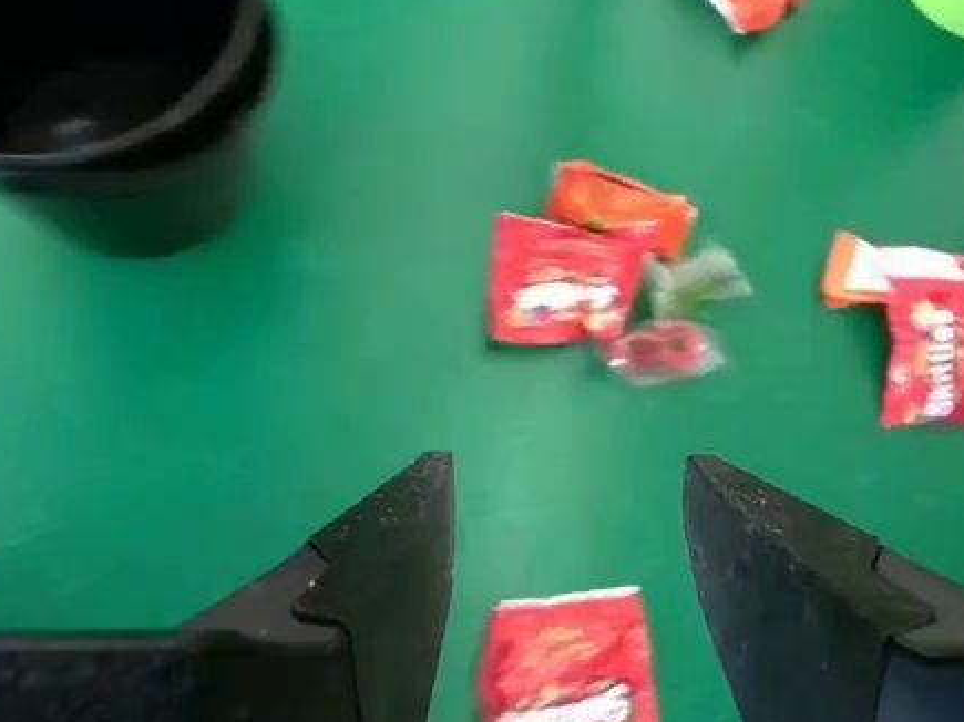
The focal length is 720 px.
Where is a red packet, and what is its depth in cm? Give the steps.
Position in the image: (566, 667)
Edges: (482, 668), (650, 668)
Size in pixels = 650 - 482 = 168 px
Actual size ≈ 7.6 cm
Distance = focal length * actual size / size in pixels = 720 * 7.6 / 168 = 32.6 cm
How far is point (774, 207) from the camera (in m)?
0.406
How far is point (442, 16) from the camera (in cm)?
40.0
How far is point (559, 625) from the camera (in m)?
0.320
